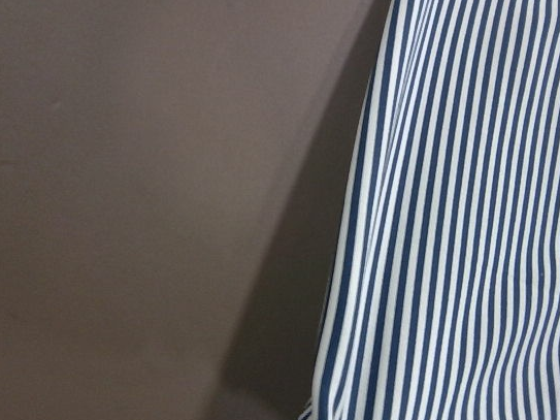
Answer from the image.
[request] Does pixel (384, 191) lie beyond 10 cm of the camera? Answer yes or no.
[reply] yes
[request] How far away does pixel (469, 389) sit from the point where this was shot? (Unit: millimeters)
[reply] Maybe 222 mm.
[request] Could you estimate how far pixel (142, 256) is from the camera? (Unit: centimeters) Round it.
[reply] Roughly 21 cm.
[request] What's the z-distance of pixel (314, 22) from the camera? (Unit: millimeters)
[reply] It's roughly 232 mm from the lens.
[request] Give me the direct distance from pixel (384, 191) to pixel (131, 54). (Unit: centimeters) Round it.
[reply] The distance is about 13 cm.
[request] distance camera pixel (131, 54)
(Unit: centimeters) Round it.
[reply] That's 22 cm.
